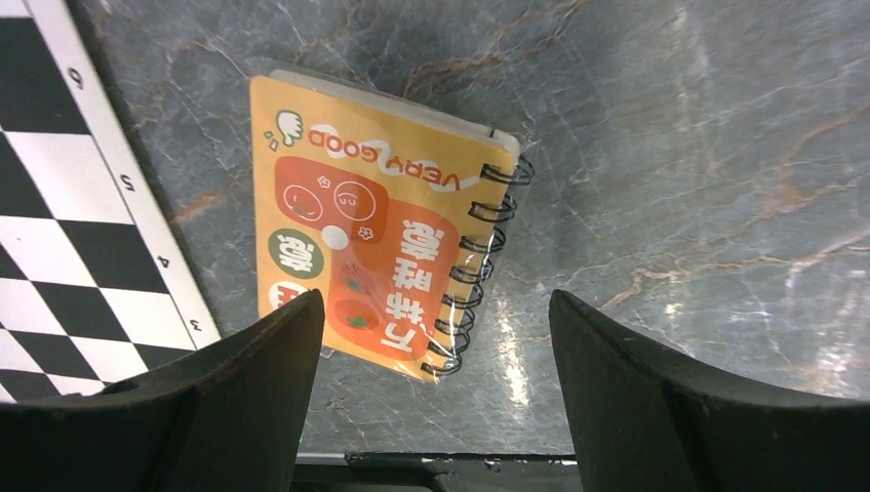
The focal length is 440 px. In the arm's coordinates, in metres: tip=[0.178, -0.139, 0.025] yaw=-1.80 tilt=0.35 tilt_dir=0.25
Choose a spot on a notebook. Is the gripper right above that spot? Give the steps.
Notebook: pixel (385, 176)
Going straight down, the gripper lands at: (440, 289)
Error right in the picture ≈ -0.017 m
Error up in the picture ≈ 0.041 m
Picture right, in the arm's axes = (cos(yaw), sin(yaw)) = (cos(-1.80), sin(-1.80)) = (-0.227, -0.974)
Picture up, in the arm's axes = (-sin(yaw), cos(yaw)) = (0.974, -0.227)
Move = error right * picture right + error up * picture up = -0.017 * (-0.227, -0.974) + 0.041 * (0.974, -0.227) = (0.044, 0.007) m
New position = tip + move = (0.178, -0.139) + (0.044, 0.007) = (0.222, -0.132) m
Length of the move = sqrt(0.044^2 + 0.007^2) = 0.045 m
Lined up (within 0.02 m)? 0.045 >= 0.02, so no
